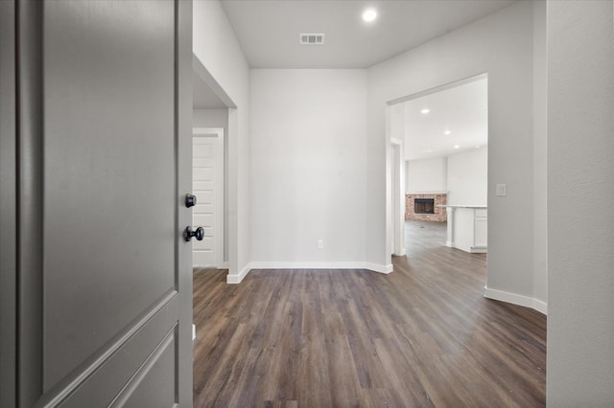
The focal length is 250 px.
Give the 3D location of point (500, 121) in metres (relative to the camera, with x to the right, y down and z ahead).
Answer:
(2.01, -0.86, 2.58)

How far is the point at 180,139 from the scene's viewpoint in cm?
90

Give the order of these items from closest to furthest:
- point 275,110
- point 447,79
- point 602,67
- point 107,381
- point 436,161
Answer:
point 107,381
point 602,67
point 447,79
point 275,110
point 436,161

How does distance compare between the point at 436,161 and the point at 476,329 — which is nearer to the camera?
the point at 476,329

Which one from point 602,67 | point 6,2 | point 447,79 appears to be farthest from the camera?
point 447,79

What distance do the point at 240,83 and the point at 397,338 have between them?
10.8 feet

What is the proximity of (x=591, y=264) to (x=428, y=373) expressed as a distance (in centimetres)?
116

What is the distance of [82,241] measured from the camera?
0.48 m

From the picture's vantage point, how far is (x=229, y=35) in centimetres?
275

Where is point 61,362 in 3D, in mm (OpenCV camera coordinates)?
(-426, 276, 431)

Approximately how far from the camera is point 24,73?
1.23 feet

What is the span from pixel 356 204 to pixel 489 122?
1.84 m

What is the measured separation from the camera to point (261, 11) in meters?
2.58

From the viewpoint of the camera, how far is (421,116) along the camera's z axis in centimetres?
571

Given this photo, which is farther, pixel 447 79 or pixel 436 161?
pixel 436 161

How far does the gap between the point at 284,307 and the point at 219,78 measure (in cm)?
232

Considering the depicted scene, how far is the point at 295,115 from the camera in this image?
3691mm

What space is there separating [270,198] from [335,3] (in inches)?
95.6

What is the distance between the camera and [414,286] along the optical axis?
299 cm

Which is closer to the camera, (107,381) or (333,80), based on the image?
(107,381)

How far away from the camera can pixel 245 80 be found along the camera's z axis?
11.3 ft

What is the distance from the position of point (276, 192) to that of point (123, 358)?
10.3 feet

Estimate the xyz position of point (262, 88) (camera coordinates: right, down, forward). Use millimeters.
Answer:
(-662, -1717, 3682)
